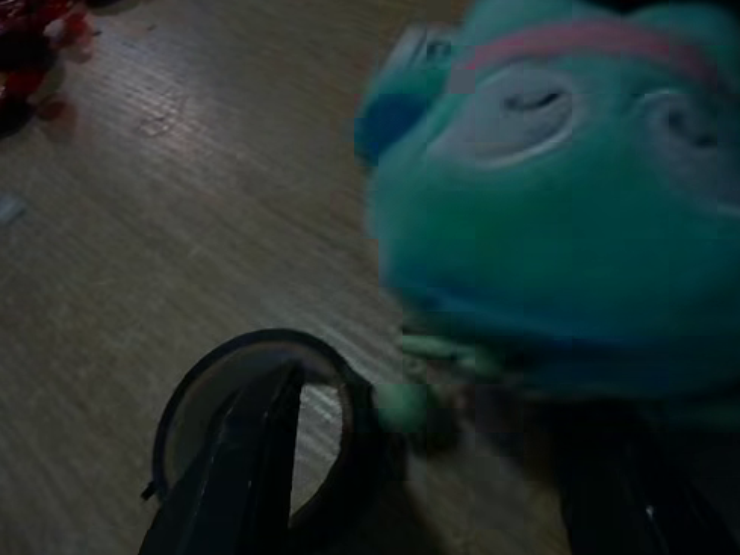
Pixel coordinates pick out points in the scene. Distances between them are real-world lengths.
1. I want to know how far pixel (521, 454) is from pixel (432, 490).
0.018 m.
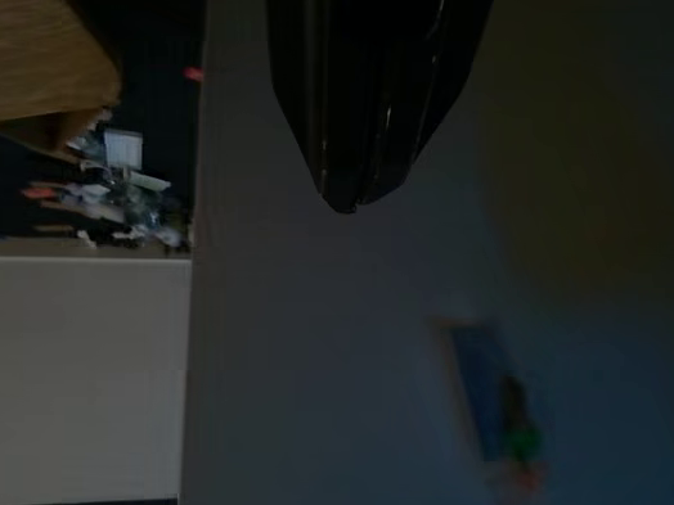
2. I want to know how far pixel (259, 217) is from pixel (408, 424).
0.151 m.
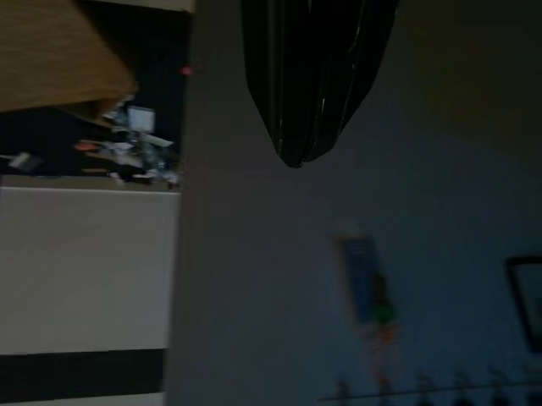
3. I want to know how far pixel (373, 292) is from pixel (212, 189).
0.194 m.
